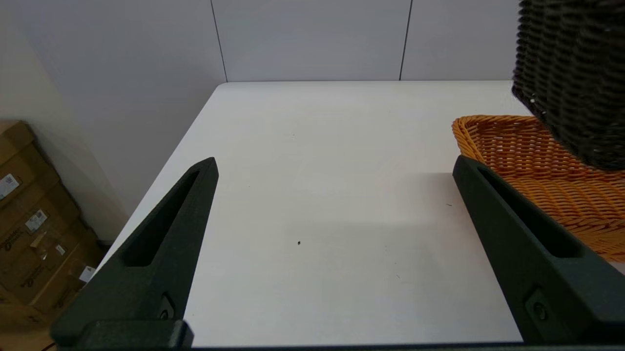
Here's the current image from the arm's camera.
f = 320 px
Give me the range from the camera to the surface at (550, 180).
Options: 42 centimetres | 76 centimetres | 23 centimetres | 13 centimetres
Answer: 42 centimetres
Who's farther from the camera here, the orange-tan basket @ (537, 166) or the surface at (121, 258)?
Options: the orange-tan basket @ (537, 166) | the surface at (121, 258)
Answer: the orange-tan basket @ (537, 166)
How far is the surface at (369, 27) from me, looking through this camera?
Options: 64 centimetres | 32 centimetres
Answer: 64 centimetres
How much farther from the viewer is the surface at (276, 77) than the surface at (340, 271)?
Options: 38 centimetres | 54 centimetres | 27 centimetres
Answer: 38 centimetres
